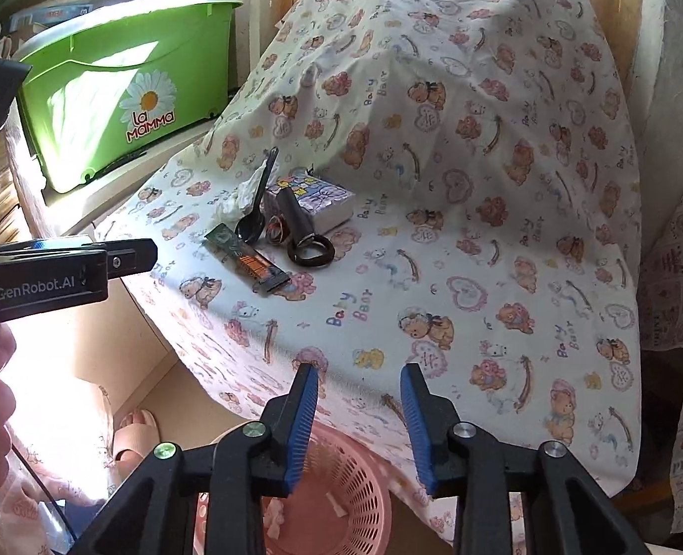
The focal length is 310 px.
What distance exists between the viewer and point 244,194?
26.9 cm

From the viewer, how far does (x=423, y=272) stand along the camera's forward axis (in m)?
0.235

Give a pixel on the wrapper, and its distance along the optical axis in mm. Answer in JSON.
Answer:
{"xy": [247, 261], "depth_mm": 228}

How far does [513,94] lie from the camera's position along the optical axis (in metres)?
0.233

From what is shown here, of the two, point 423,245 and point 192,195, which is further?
point 192,195

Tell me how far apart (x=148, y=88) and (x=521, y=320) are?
0.601m

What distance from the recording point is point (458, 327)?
19.5 centimetres

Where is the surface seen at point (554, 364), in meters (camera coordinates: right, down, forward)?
(0.149, 0.059, 0.169)

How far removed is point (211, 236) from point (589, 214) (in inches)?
15.57

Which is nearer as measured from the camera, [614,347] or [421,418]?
[421,418]

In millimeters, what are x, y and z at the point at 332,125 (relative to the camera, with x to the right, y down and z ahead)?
(-12, -167, 305)

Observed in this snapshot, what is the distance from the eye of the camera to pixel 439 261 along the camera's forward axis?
0.244m

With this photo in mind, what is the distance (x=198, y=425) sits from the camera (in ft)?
1.726

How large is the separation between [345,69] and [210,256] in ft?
0.777

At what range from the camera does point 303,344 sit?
0.184m

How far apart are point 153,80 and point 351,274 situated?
19.08 inches

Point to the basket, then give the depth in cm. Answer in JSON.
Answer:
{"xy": [374, 485], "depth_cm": 29.5}

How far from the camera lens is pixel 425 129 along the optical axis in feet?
0.881

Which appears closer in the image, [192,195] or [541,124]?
[541,124]
